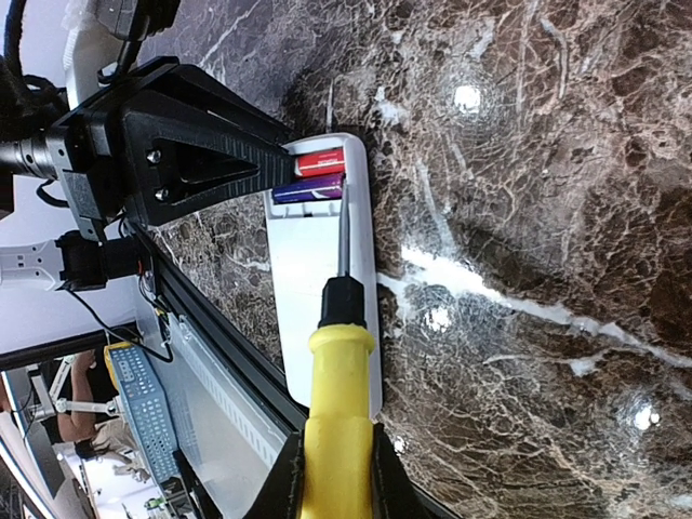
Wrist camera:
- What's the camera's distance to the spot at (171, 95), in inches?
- 6.2 inches
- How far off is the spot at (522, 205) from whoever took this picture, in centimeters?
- 10.4 centimeters
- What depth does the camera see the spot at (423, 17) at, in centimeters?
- 11.4 centimeters
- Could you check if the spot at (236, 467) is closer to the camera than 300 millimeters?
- no
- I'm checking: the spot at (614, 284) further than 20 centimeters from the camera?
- no
